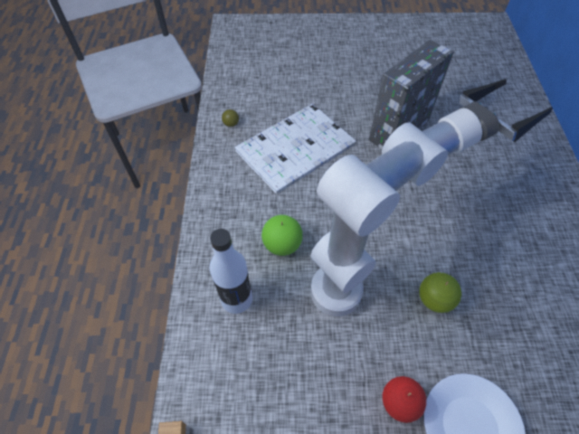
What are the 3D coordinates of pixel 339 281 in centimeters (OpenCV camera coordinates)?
(7.9, 10.2, 68.8)

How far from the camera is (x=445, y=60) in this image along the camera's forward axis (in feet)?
3.008

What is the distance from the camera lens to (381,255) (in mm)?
880

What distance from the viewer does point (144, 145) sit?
2.225 metres

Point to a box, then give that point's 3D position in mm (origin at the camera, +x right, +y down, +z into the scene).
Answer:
[410,90], at (243, -254, 879)

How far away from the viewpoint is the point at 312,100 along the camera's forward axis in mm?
1127

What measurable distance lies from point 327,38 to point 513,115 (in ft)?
1.814

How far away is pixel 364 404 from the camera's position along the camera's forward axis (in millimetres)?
727

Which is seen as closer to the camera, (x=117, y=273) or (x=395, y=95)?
(x=395, y=95)

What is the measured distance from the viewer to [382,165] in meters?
0.596

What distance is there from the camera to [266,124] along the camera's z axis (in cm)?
108.1

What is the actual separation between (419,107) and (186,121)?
1.599 m

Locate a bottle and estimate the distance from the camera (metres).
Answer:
(230, 273), 0.688 metres

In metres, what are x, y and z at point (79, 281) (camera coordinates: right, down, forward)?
(-0.874, 0.269, 1.812)

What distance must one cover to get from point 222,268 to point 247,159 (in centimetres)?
38.6

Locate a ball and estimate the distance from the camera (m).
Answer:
(230,117), 1.042 m

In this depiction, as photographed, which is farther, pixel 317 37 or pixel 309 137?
pixel 317 37

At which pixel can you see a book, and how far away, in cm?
(294,147), 102.2 cm

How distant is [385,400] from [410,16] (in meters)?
1.123

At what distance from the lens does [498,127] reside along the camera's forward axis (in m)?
0.725

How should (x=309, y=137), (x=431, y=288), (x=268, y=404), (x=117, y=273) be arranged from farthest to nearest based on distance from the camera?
(x=117, y=273) > (x=309, y=137) > (x=431, y=288) > (x=268, y=404)
